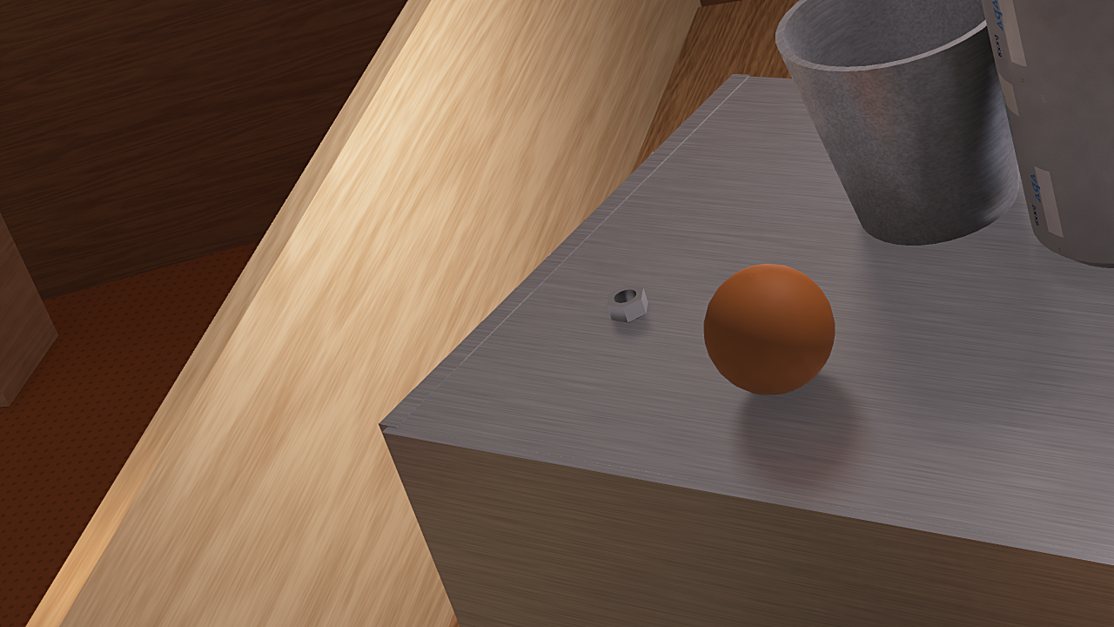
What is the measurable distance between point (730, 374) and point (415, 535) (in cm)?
82.8

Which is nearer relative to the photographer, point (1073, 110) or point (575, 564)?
point (1073, 110)

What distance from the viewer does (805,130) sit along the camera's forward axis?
945 millimetres

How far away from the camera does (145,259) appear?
3890 millimetres

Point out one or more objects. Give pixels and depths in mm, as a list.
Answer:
- nut (627, 303): 860 mm
- cup (906, 115): 811 mm

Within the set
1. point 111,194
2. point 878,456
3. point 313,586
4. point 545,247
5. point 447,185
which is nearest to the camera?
point 878,456

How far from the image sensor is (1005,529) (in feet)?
2.312

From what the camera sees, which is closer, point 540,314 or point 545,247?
point 540,314

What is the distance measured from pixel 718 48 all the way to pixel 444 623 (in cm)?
80.4

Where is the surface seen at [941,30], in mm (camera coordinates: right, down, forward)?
(138, -101, 868)

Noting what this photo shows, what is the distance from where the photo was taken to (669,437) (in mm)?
795

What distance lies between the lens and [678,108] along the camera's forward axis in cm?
216.1

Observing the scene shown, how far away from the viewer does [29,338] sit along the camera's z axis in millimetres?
3719

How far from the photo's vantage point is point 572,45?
1.979 m

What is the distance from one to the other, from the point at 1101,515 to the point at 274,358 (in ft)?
2.623

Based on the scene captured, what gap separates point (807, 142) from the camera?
0.936m

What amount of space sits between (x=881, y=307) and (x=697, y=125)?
0.576 ft

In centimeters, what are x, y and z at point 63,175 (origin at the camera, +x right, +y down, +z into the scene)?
(-77.7, -21.7, 380.8)
